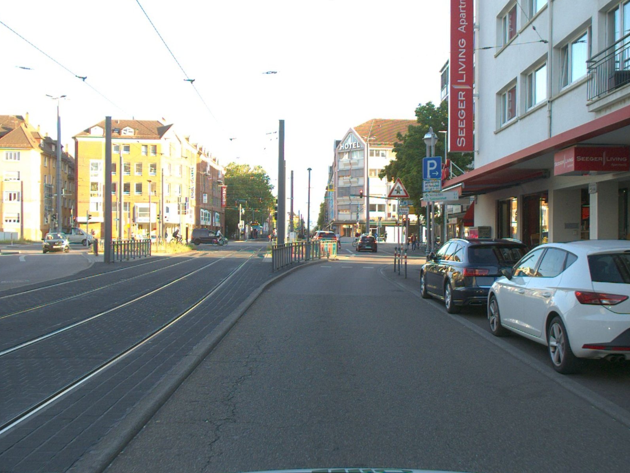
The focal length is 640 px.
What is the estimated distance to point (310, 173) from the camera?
33195 mm

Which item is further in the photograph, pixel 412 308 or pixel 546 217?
pixel 546 217

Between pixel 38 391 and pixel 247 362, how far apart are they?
8.10 ft

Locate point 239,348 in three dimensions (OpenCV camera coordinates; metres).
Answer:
(-1.02, 1.45, 8.70)

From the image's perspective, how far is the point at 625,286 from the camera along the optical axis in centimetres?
661

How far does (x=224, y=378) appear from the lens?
22.6 ft

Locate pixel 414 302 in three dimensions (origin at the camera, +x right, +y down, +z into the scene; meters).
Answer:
(2.30, 1.46, 14.76)

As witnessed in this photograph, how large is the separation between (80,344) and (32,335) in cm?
111

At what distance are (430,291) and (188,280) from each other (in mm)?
7673

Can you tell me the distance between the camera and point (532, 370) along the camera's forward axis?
7518 mm

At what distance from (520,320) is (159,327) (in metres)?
5.44

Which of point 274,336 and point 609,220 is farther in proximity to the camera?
point 609,220

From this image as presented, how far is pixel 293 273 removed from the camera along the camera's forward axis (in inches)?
973

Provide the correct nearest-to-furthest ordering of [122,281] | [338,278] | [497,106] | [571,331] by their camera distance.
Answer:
1. [571,331]
2. [122,281]
3. [338,278]
4. [497,106]

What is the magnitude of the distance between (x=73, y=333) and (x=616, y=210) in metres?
15.6

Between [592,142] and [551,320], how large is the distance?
7.69m

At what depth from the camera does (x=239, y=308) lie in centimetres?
1239

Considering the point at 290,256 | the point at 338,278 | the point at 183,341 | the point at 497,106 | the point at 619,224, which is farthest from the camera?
the point at 290,256

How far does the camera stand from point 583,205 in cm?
1852

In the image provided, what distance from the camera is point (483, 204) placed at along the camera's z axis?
26527mm

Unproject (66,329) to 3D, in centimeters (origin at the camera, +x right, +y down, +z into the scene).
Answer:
(-382, 136, 988)

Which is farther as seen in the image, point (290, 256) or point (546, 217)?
point (290, 256)

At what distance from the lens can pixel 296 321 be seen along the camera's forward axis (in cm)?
1125
